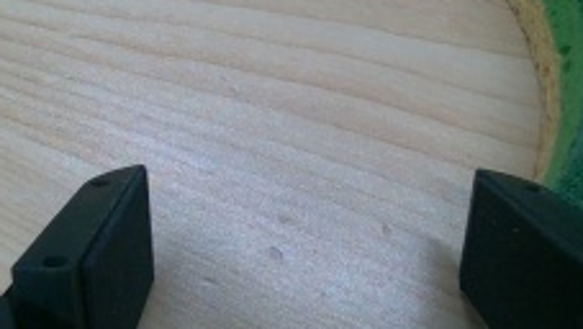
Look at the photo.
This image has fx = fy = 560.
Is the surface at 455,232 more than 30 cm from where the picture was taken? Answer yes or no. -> no
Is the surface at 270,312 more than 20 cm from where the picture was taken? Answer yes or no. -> no
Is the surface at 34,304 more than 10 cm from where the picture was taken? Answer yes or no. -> no
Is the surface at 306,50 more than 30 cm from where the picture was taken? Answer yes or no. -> no
